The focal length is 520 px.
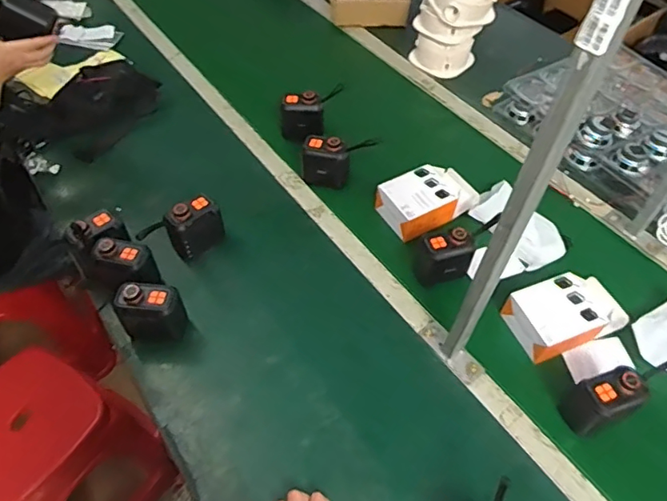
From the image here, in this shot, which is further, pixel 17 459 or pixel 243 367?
pixel 17 459

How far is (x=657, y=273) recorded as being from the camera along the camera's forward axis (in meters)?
0.88

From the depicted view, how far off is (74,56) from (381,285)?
1.01 meters

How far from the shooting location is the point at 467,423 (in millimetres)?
730

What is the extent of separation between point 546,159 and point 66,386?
1066mm

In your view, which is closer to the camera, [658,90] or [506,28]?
[658,90]

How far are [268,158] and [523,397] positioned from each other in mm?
678

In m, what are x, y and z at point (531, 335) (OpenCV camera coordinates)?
(0.300, 0.129, 0.788)

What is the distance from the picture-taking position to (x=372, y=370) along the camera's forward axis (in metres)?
0.79

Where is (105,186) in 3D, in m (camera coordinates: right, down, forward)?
(-0.471, -0.131, 1.072)

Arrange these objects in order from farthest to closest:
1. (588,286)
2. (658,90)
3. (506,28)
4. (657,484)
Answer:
1. (506,28)
2. (658,90)
3. (588,286)
4. (657,484)

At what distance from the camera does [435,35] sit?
4.025 feet

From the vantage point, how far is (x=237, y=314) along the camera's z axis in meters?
0.86

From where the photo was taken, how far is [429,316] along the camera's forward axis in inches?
33.64

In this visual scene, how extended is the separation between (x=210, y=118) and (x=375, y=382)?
71.5 centimetres

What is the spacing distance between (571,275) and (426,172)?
0.31 metres

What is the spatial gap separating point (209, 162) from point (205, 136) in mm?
66

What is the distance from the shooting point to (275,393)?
77.1 centimetres

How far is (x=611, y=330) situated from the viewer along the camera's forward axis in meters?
0.82

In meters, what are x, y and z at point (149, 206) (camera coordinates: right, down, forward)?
(-0.369, -0.088, 1.045)

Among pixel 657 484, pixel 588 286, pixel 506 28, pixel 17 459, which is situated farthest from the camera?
pixel 506 28

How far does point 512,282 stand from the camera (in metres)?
0.88

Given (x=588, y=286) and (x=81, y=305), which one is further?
(x=81, y=305)
